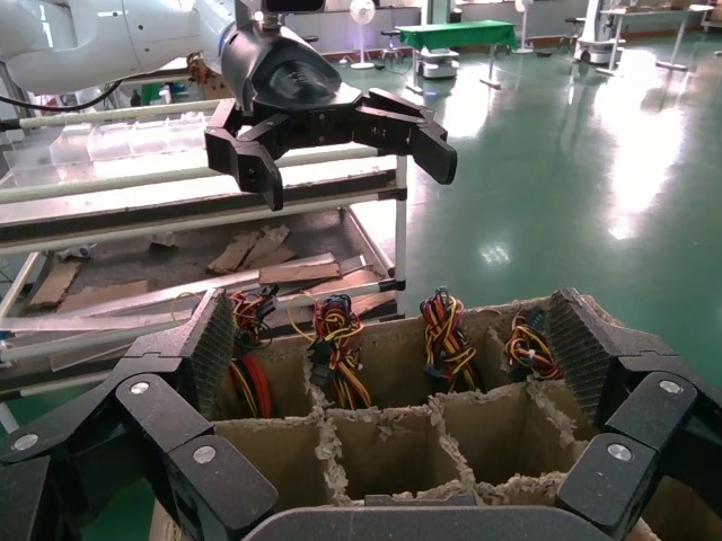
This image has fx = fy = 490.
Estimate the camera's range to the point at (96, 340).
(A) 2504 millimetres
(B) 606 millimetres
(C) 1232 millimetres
C
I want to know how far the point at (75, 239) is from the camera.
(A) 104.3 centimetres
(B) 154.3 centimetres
A
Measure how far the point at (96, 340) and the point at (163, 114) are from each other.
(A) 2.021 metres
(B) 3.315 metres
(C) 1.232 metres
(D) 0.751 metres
D
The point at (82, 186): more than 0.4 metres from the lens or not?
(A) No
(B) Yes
B
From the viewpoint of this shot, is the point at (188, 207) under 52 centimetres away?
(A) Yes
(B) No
B
